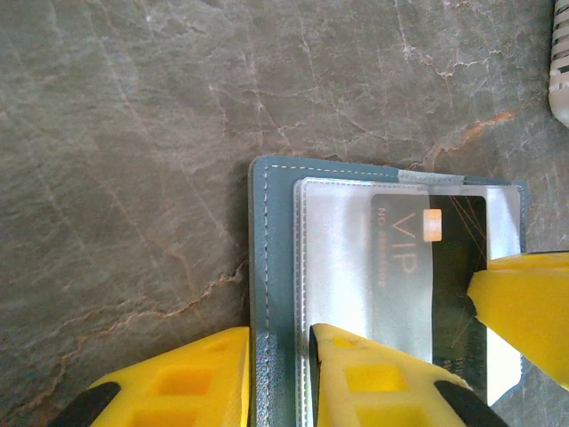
If I'm looking through this camera, how far away is the point at <144, 119>?
1. 8.1 centimetres
2. 17.3 centimetres
3. 3.8 centimetres
-> 1
By what amount is the point at <408, 175> deeper than the point at <224, 163>?
-> 2.9 centimetres
How far away does the point at <267, 142> sit from the point where this was shot?
1. 21.1 centimetres
2. 45.0 centimetres
3. 9.9 centimetres
4. 4.7 centimetres
-> 3
Compute the depth of the point at <309, 208> in camera coordinates.
1. 9.9 centimetres
2. 6.2 centimetres
-> 1
At what distance from the camera does the point at <278, 32> appear?
1. 10.2 centimetres
2. 5.1 centimetres
-> 1
The point at <303, 269> closer than 7 centimetres to the lens?
1. Yes
2. No
-> 2
